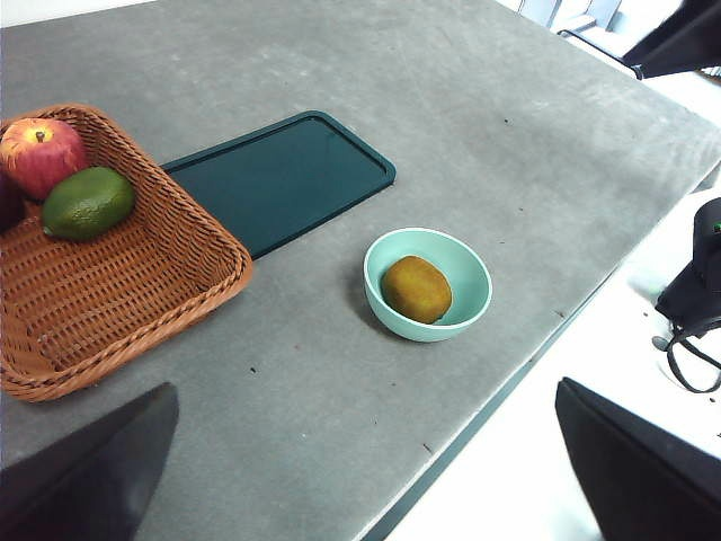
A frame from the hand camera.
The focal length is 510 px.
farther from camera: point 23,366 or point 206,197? point 206,197
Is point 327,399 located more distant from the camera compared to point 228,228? No.
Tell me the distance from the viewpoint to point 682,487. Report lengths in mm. 78
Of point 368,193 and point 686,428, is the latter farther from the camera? No.
